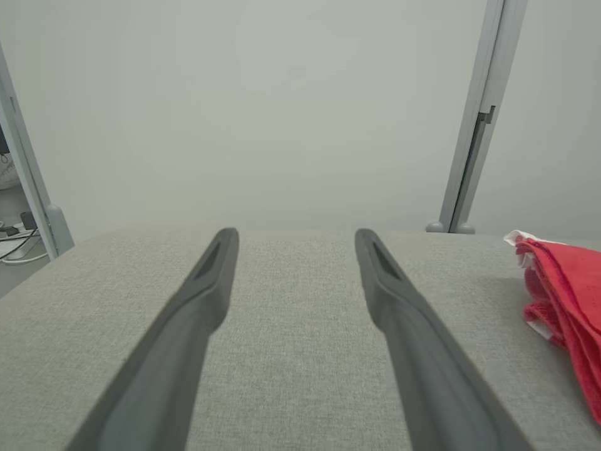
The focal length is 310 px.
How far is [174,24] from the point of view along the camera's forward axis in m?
0.58

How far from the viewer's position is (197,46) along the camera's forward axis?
0.60 meters

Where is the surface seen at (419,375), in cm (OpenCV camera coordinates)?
(2.4, 3.0, 6.2)

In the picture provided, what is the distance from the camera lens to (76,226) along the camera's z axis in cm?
84.8

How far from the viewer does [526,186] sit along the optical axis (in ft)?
2.17

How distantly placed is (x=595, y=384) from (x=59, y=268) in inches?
20.38

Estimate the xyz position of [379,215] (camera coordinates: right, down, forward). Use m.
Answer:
(0.189, -0.026, 0.729)

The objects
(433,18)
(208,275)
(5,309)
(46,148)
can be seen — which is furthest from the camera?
(46,148)

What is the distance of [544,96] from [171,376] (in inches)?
30.42

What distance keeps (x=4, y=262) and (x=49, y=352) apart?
4.029 feet

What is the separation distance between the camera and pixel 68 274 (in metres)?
0.36

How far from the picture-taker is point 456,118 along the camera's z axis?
1.997ft

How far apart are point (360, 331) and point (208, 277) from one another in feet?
0.67

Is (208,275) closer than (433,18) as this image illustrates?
Yes

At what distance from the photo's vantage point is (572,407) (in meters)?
0.19

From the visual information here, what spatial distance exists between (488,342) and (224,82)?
0.63 m

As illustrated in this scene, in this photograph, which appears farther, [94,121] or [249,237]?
[94,121]

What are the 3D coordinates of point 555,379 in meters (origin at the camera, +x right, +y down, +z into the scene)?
(0.181, 0.109, 0.210)

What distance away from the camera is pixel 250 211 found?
762 millimetres

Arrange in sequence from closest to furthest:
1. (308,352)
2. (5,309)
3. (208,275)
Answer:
(208,275) → (308,352) → (5,309)

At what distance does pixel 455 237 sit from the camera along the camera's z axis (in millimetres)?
412

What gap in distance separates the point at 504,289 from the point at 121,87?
0.78 metres

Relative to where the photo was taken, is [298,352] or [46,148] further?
[46,148]
